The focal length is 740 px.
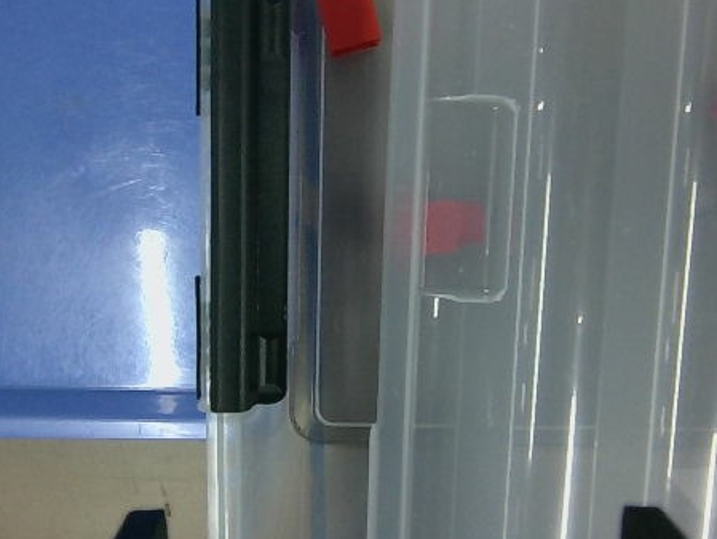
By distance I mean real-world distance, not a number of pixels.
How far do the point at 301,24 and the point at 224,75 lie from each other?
17.2cm

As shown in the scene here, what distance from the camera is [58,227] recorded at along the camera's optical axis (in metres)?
0.468

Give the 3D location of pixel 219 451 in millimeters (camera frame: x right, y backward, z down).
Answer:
(-59, -317, 78)

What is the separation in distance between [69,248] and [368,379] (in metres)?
0.211

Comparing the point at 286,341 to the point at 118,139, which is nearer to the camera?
the point at 286,341

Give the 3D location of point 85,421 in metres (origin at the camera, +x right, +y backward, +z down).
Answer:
(-0.172, -0.465, 0.096)

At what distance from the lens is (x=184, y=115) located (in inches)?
18.21

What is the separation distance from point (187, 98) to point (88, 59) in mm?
66

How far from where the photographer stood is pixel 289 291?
325mm

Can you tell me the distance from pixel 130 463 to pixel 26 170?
0.203 metres

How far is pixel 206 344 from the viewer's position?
310 mm

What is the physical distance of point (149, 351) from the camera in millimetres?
483

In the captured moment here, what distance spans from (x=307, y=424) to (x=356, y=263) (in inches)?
4.43

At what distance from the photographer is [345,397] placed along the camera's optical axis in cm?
49.0

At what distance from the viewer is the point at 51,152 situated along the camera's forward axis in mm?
462

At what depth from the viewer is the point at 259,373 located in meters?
0.313

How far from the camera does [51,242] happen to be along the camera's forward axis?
0.469 m

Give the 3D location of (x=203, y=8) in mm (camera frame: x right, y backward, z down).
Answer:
(-63, -296, -106)

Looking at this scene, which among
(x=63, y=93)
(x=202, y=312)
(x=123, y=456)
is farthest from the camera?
(x=123, y=456)

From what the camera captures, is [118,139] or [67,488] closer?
[118,139]

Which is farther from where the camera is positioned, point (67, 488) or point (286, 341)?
point (67, 488)

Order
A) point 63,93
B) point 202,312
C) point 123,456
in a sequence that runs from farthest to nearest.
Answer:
1. point 123,456
2. point 63,93
3. point 202,312

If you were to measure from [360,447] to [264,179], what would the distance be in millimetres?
250
